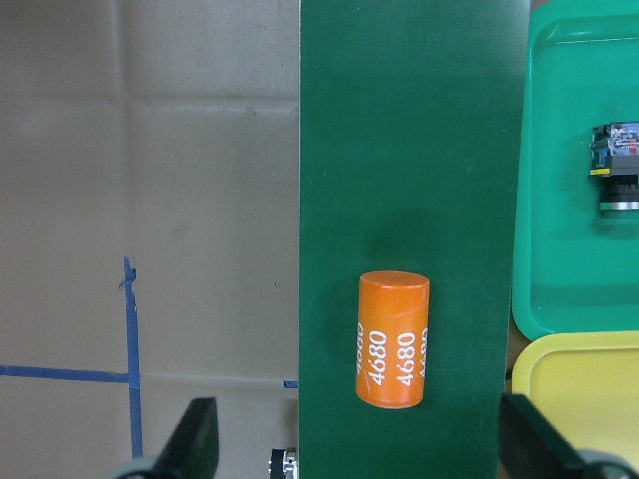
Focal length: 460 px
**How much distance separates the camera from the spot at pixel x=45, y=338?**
42.2 cm

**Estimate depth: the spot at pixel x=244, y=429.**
42.2 cm

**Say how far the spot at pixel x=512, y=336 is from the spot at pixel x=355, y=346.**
14.5 cm

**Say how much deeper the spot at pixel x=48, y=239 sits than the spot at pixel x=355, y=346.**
8.0 cm

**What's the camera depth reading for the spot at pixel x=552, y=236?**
38.0 cm

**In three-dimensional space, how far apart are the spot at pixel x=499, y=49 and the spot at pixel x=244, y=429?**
37.2 cm

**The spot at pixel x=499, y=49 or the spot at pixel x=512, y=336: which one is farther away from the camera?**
the spot at pixel x=512, y=336

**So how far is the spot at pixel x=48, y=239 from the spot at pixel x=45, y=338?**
9.3 cm

